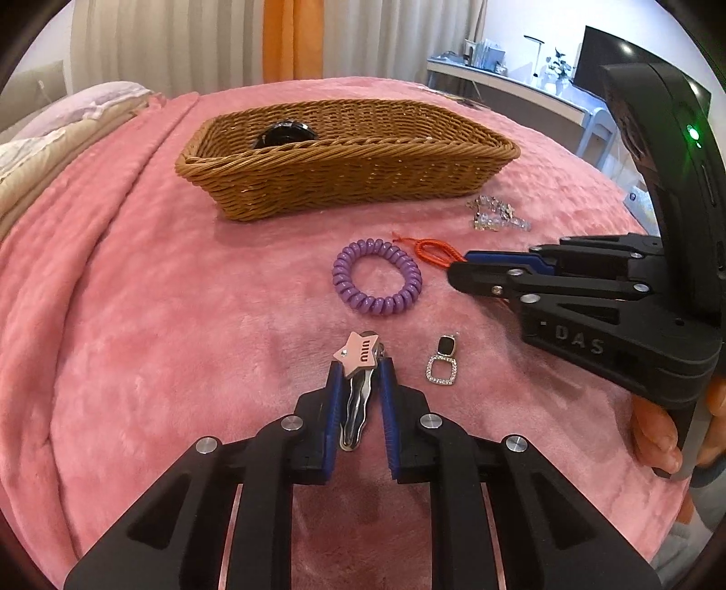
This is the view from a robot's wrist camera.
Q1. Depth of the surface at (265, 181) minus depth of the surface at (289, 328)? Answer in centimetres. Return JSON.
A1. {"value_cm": 2.6}

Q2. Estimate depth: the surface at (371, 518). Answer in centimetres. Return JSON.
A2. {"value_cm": 8.0}

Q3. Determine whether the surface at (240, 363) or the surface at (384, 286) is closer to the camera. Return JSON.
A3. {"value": "surface at (240, 363)"}

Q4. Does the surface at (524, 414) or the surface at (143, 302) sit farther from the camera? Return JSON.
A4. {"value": "surface at (143, 302)"}

